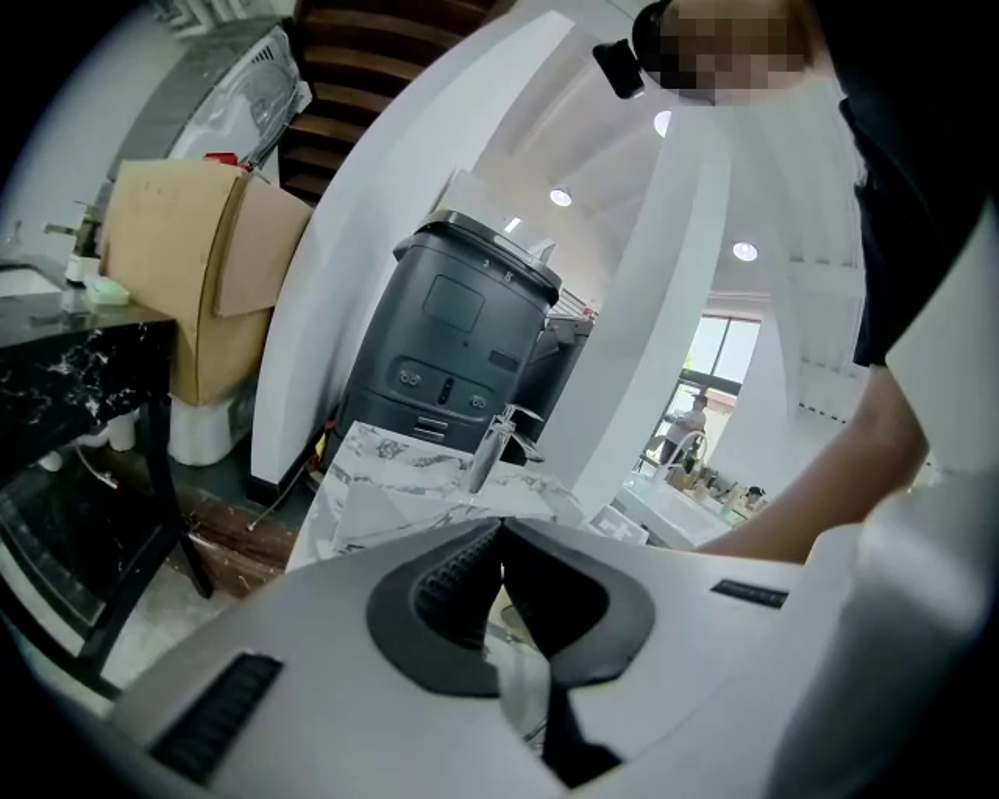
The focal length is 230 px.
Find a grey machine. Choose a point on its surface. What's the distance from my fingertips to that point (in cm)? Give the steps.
Where the fingertips would meet: at (515, 511), depth ≈ 11.0 cm
Grey machine: at (461, 337), depth ≈ 68.3 cm
Ahead = object depth - fingertip depth = 68.3 - 11.0 = 57.3 cm
Right of the fingertips ≈ -12.2 cm
Down from the fingertips ≈ -24.8 cm
Distance = √(ahead² + right² + down²) = √(57.3² + (-12.2)² + (-24.8)²) = 63.6 cm
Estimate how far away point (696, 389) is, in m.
4.518
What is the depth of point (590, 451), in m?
0.595
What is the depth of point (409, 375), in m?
0.663
